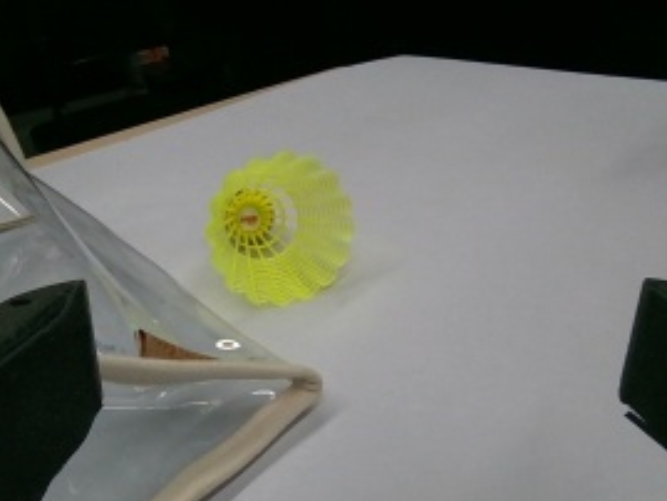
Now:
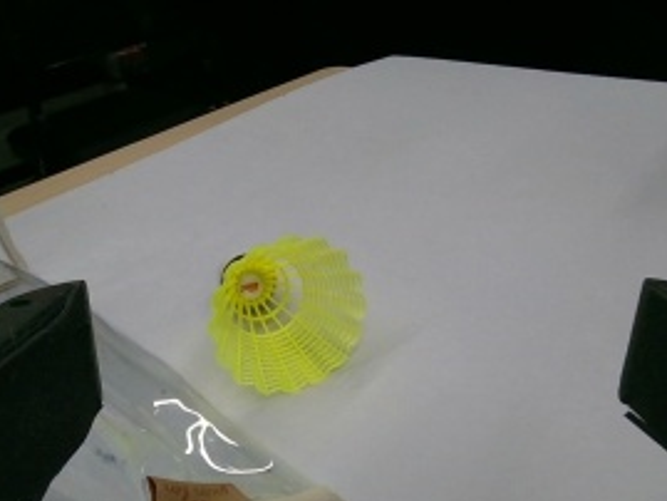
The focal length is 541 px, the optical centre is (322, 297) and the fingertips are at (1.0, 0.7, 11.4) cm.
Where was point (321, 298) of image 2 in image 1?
[313, 227]
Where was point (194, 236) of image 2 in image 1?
[204, 187]
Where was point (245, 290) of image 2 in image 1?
[244, 222]
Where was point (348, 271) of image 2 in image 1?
[338, 196]
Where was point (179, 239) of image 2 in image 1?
[190, 189]
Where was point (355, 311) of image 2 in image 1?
[344, 234]
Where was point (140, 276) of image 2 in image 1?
[151, 215]
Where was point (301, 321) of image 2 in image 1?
[294, 249]
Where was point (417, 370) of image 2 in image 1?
[399, 292]
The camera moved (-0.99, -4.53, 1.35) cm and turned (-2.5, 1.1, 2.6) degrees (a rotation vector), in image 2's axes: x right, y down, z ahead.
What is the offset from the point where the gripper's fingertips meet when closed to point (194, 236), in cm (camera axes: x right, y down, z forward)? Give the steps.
In image 1: (204, 187)
Lens distortion: small
Corrected for the turn = (204, 187) rotated by (2.5, -1.1, -2.6) degrees = (186, 167)
Parallax in y = 167 - 236 = -69 px
Pixels from centre = 167 - 297 = -130 px
Depth = (focal length * move down - pixels from centre * move ahead) / parallax = (541 * (-4.53) - (-130) * 1.35) / (-69) = (-2450.73 - (-175.5)) / (-69) = -2275.23 / (-69) = 33.0 cm
Right of the camera = (x - centre x) * depth / focal length = (194 - 322) * 33.0 / 541 = -7.8 cm
Down from the camera = (y - centre y) * depth / focal length = (236 - 297) * 33.0 / 541 = -3.7 cm
From the fingertips = (right, down, depth) - fingertips = (-7.8, -3.7, 33.0) - (1.0, 0.7, 11.4) = (-8.8, -4.4, 21.6) cm
If I closed now, would that point be between the fingertips? no
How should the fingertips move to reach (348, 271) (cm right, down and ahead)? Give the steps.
In image 1: (338, 196)
Lens distortion: small
Corrected for the turn = (338, 196) rotated by (2.5, -1.1, -2.6) degrees = (323, 171)
Parallax in y = 171 - 271 = -100 px
Pixels from centre = 171 - 297 = -126 px
Depth = (focal length * move down - pixels from centre * move ahead) / parallax = (541 * (-4.53) - (-126) * 1.35) / (-100) = (-2450.73 - (-170.1)) / (-100) = -2280.63 / (-100) = 22.8 cm
Right of the camera = (x - centre x) * depth / focal length = (348 - 322) * 22.8 / 541 = 1.1 cm
Down from the camera = (y - centre y) * depth / focal length = (271 - 297) * 22.8 / 541 = -1.1 cm
From the fingertips = (right, down, depth) - fingertips = (1.1, -1.1, 22.8) - (1.0, 0.7, 11.4) = (0.1, -1.8, 11.4) cm
If I closed now, would that point be between the fingertips? no
